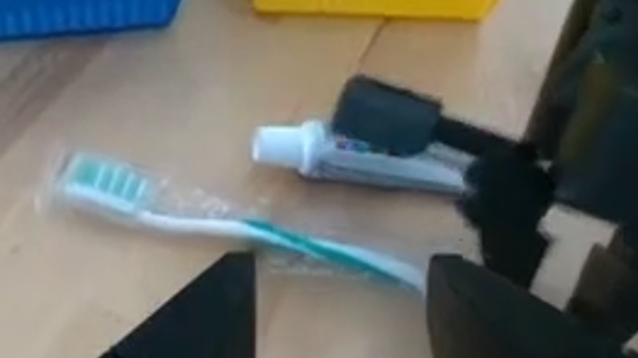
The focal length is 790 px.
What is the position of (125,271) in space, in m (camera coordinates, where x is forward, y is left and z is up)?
(0.297, 0.074, -0.035)

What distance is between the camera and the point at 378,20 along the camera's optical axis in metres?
0.414

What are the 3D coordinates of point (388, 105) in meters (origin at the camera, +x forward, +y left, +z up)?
(0.249, -0.021, 0.023)

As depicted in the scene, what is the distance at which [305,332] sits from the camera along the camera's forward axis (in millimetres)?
295

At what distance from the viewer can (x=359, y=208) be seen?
33.5 centimetres

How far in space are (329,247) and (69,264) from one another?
10.0cm

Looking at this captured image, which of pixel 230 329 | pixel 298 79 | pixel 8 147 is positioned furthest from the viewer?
pixel 298 79

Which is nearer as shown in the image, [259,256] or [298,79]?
[259,256]

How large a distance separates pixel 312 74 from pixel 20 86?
13.6 centimetres

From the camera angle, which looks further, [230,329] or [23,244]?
[23,244]

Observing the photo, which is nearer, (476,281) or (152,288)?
(476,281)

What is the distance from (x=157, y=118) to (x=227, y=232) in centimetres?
7.1

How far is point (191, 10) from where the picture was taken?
396mm

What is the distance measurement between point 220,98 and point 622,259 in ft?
0.614

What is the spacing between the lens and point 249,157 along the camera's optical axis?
0.342 m

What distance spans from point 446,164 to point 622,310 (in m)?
0.103

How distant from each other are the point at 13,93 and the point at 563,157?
0.787ft

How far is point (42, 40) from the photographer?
36.5cm

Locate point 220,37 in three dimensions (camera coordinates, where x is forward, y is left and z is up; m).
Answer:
(0.386, 0.049, 0.070)

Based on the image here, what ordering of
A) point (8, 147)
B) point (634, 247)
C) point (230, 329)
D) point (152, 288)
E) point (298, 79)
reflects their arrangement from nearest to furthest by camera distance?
point (230, 329) < point (634, 247) < point (152, 288) < point (8, 147) < point (298, 79)

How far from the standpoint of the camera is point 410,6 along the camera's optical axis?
16.22 inches

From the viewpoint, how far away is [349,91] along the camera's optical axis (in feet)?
0.826

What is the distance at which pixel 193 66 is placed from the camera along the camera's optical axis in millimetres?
371
